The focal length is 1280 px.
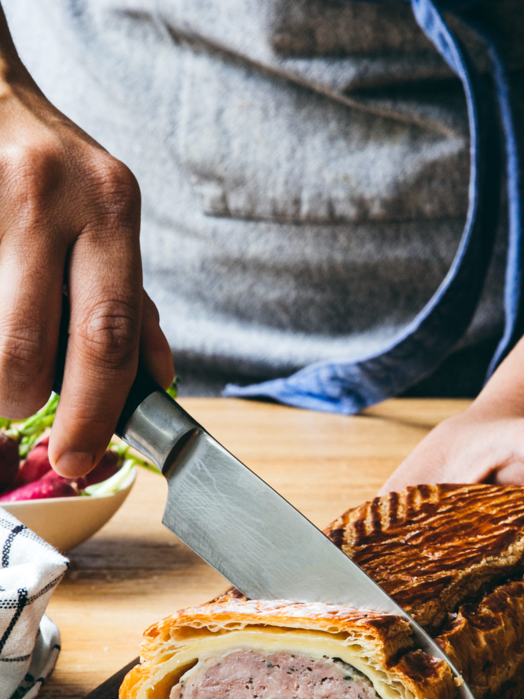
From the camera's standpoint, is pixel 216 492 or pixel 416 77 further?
pixel 416 77

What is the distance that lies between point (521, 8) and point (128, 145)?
3.78 feet

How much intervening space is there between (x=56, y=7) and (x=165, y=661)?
247cm

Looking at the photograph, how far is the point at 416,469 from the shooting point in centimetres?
256

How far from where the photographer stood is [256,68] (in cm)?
346

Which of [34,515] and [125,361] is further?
[34,515]

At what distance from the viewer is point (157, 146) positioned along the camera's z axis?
3617 mm

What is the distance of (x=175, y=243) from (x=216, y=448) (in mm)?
1822

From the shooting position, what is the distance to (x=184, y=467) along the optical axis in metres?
1.91

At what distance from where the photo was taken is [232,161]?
11.5ft

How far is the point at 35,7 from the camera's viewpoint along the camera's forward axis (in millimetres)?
3879

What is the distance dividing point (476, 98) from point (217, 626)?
5.75 feet

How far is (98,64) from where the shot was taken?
3.70 meters

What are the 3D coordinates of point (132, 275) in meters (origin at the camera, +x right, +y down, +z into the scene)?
(-0.18, -0.10, 1.77)

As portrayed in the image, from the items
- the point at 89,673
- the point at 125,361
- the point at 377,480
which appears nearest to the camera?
the point at 125,361

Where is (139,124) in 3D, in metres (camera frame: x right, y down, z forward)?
(-0.34, -0.63, 3.64)

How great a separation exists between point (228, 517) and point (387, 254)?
1.69m

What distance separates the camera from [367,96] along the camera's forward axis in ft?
11.1

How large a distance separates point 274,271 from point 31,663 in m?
1.74

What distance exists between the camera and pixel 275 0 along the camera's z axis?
331 cm

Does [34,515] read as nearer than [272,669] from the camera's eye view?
No

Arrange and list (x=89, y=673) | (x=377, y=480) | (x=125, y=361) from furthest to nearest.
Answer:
(x=377, y=480)
(x=89, y=673)
(x=125, y=361)

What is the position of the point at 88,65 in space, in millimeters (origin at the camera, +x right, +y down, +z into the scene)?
(-493, -804, 3717)
